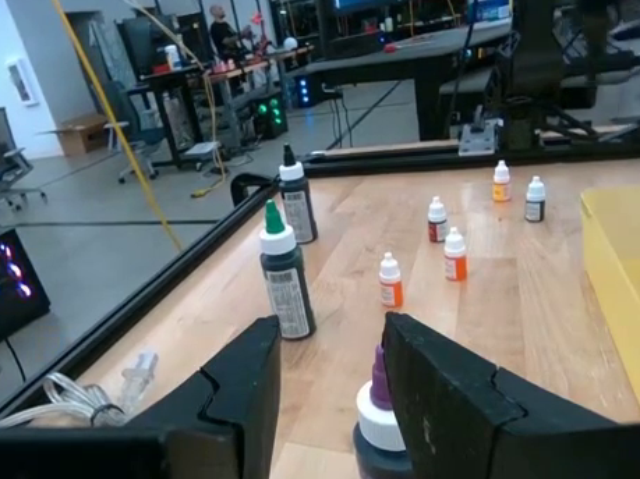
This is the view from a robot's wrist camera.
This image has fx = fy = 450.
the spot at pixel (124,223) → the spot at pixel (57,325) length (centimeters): 131
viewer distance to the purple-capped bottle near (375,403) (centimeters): 22
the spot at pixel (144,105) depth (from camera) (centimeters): 433
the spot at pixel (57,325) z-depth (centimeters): 207
